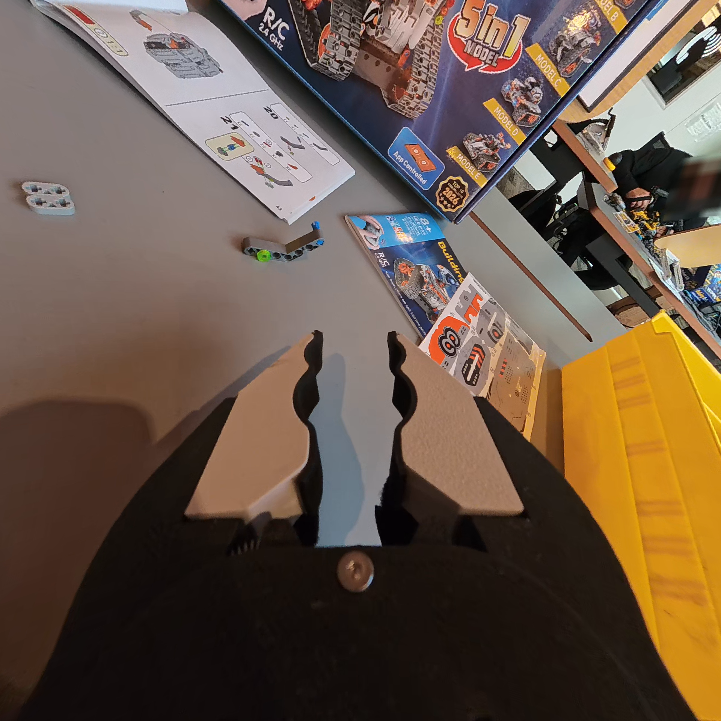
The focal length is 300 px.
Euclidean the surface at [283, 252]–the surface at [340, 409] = 11 cm
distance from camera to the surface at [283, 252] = 19 cm
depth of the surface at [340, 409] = 18 cm
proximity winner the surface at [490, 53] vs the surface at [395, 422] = the surface at [395, 422]
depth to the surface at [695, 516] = 18 cm
